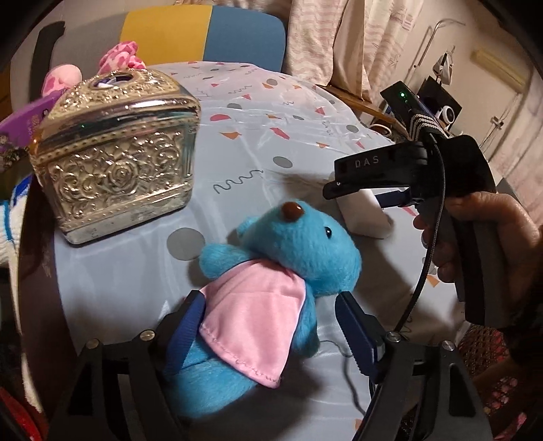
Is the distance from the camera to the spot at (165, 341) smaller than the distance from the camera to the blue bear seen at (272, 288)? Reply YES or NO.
YES
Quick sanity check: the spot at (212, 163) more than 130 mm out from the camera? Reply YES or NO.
YES
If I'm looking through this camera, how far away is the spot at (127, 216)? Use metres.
approx. 0.13 m
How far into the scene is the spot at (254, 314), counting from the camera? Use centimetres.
approx. 10 cm
